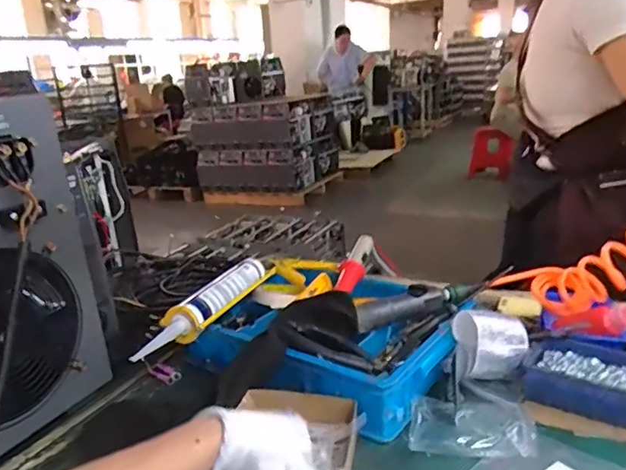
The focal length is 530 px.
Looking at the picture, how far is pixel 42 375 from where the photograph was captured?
63.5 centimetres

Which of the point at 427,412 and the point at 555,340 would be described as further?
the point at 555,340

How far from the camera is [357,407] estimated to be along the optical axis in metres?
0.63

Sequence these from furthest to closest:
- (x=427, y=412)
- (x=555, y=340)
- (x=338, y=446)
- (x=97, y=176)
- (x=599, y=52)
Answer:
(x=97, y=176), (x=599, y=52), (x=555, y=340), (x=427, y=412), (x=338, y=446)

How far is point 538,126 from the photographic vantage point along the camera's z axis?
1.12 m

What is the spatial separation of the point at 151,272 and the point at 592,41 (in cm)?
97.1

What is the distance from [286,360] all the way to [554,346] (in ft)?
1.18

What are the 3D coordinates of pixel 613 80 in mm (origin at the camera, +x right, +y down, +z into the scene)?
(525, -268, 979)

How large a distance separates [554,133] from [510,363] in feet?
1.81

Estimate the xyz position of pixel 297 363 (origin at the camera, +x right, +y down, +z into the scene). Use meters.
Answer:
(-0.020, 0.162, 0.668)

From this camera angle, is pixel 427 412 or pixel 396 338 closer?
pixel 427 412

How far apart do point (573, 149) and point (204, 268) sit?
0.79 m

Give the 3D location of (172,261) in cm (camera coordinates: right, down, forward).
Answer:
(-33.6, 6.5, 125.5)

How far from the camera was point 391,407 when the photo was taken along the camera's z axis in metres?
0.62

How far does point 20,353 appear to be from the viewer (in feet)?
1.96

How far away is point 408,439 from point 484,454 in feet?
0.27

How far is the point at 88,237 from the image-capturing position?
2.787 feet

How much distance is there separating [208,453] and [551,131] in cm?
93.4

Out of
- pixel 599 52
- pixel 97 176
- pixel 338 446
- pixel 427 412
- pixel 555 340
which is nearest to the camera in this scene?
pixel 338 446

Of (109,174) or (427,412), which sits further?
(109,174)

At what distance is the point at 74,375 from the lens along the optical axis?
0.68 meters

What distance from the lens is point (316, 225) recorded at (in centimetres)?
289.5

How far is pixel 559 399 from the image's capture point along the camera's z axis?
0.67 metres
